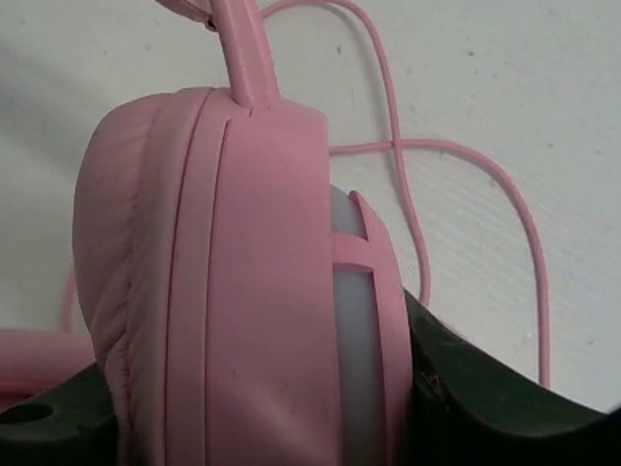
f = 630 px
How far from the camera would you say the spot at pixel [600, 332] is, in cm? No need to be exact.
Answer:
32 cm.
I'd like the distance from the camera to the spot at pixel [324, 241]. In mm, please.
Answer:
91 mm.
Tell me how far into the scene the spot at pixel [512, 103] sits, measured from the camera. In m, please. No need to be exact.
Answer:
0.34 m.
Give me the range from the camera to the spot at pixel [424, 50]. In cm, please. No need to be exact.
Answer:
34 cm.
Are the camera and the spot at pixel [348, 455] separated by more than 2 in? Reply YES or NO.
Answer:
YES.
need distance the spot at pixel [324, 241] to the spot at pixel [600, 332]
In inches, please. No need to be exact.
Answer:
11 in.
